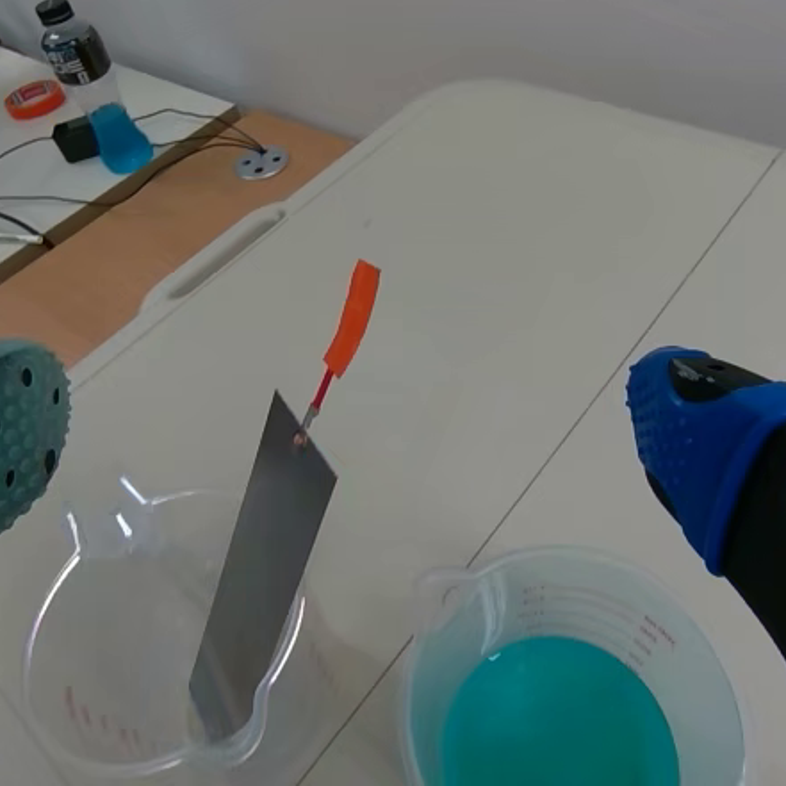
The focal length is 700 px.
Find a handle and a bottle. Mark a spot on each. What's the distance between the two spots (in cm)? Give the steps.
Handle: pixel (262, 220), depth ≈ 51.1 cm
Bottle: pixel (75, 54), depth ≈ 84.0 cm
Difference across the image ≈ 40.2 cm
Depth difference = 84.0 - 51.1 = 32.9 cm
Total distance = √(difference across the image² + depth difference²) = √(40.2² + 32.9²) = 51.9 cm
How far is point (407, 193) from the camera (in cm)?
48.9
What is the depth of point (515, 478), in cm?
33.4
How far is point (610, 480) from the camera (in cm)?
32.6
